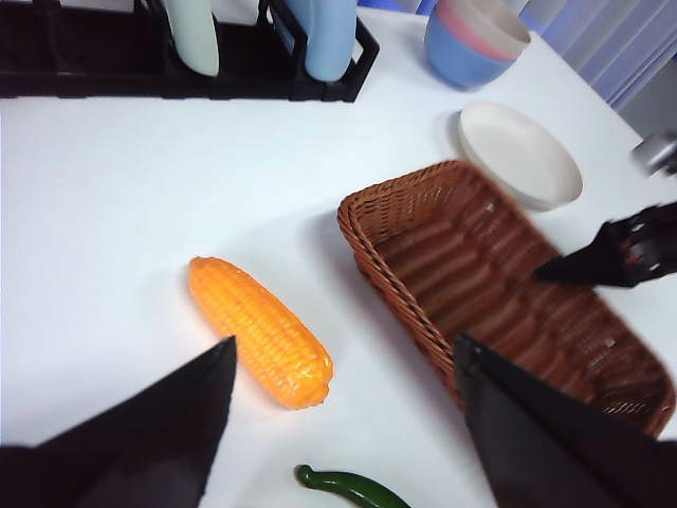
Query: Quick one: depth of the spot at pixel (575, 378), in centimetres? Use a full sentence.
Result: The camera sees the spot at pixel (575, 378) at a depth of 43.7 cm.
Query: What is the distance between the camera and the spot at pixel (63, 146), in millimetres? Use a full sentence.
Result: From the lens, the spot at pixel (63, 146) is about 405 mm away.
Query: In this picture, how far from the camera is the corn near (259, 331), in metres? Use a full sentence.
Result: The distance between the lens and the corn near (259, 331) is 0.327 m.
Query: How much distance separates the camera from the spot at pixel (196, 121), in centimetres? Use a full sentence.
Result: Measured from the camera, the spot at pixel (196, 121) is 48.4 cm away.
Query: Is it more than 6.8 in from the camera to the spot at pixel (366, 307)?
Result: Yes
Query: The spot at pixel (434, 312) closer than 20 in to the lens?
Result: Yes
